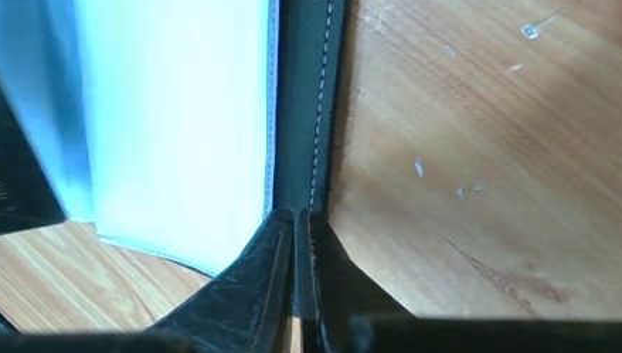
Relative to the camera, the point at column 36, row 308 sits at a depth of 26.6 centimetres.
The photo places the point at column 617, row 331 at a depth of 3.4 centimetres.
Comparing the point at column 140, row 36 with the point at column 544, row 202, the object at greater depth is the point at column 140, row 36.
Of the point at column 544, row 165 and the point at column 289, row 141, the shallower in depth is the point at column 544, row 165.
